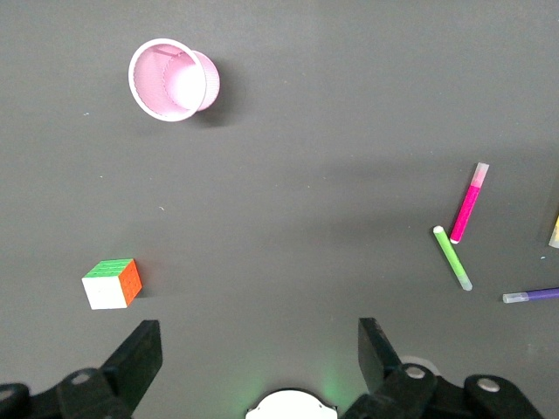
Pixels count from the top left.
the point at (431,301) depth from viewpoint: 0.593 metres
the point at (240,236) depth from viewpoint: 0.563 metres
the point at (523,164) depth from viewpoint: 0.503 metres
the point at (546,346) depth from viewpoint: 0.617 metres
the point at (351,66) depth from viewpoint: 0.465 metres
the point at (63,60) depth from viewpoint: 0.478 metres
